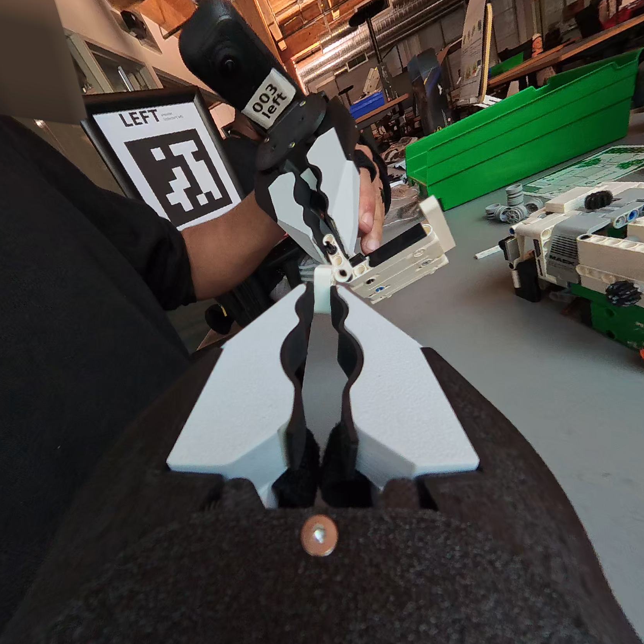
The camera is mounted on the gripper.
Please report how much more distance separates the camera from the spot at pixel (159, 321) than from the spot at pixel (278, 220). I need it in metres. Format: JSON -> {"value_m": 0.097}
Distance to the spot at pixel (174, 314) exceeds distance to the spot at pixel (619, 232) by how much in metres? Format: JSON -> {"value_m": 2.953}
Compute the depth of the spot at pixel (110, 513) in camera coordinates. I need it in metres. Format: JSON -> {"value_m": 0.057}
Tell me the distance from the camera to the spot at pixel (584, 274). I need it in metres. Format: JSON -> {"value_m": 0.184}
